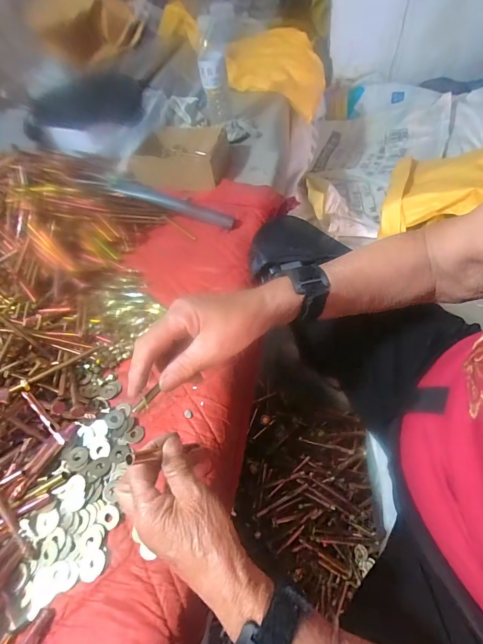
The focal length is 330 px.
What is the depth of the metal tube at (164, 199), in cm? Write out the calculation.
Edge pixels: (108, 181), (234, 226)
Physical span ≈ 24.3 cm
Span in the image = √((234 - 108)² + (226 - 181)²) = 134 px
Depth = focal length · physical span / span in the image = 330 · 24.3 / 134 = 59.8 cm
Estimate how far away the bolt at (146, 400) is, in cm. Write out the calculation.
Edge pixels: (159, 385), (132, 414)
Physical span ≈ 3.2 cm
Span in the image = √((159 - 132)² + (414 - 385)²) = 40 px
Depth = focal length · physical span / span in the image = 330 · 3.2 / 40 = 26.4 cm
